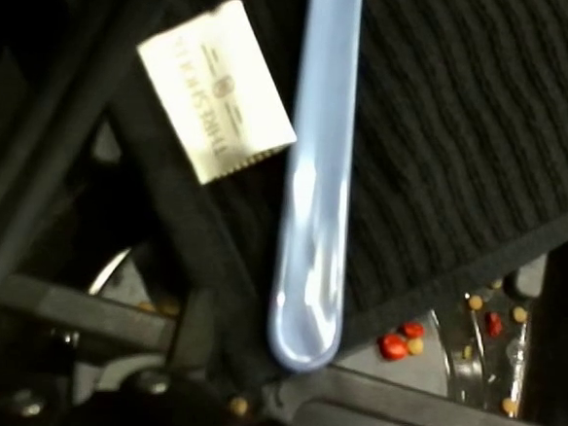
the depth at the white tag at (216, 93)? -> The camera is 18.5 cm from the white tag at (216, 93).
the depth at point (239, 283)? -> The camera is 17.7 cm from point (239, 283).
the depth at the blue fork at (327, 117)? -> The camera is 18.6 cm from the blue fork at (327, 117).
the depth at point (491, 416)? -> The camera is 18.6 cm from point (491, 416).
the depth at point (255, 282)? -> The camera is 17.8 cm from point (255, 282).
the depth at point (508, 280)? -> The camera is 19.8 cm from point (508, 280).
